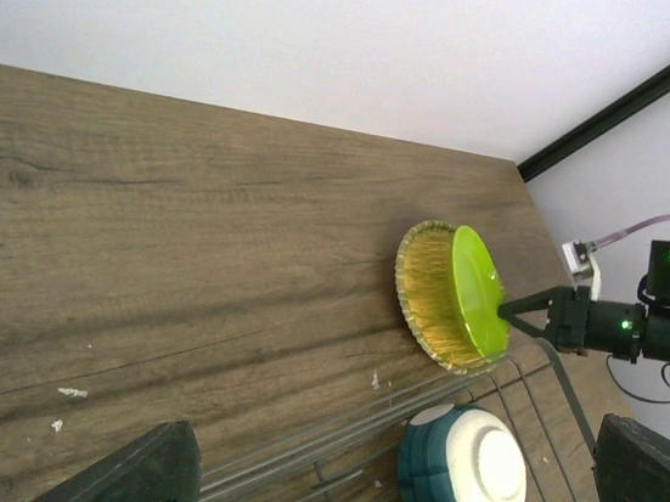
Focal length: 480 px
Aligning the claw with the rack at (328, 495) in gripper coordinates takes 2 in left and 9 in down.
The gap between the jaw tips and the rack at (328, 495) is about 11 in.
